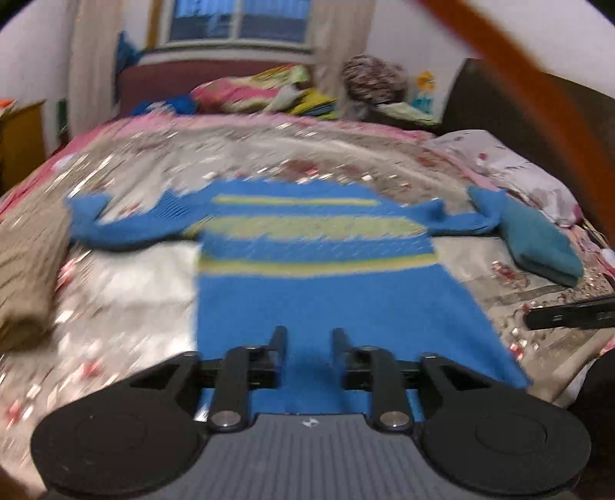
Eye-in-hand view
<question>I'm trying to figure out how much farther back the folded teal garment at (538, 246) is than pixel (399, 405). Any idea? Roughly is fine.</question>
<answer>0.36 metres</answer>
<question>What's the camera depth reading for the blue knitted sweater at (308, 296)? Roughly is fine.</question>
<answer>0.29 metres</answer>
<question>Could you estimate how far pixel (371, 304) is from the camera? Roughly is fine.</question>
<answer>0.30 metres</answer>
<question>Measure how far pixel (512, 277) and the blue knitted sweater at (308, 296) are from each other. Roughly is fine.</question>
<answer>0.37 metres</answer>
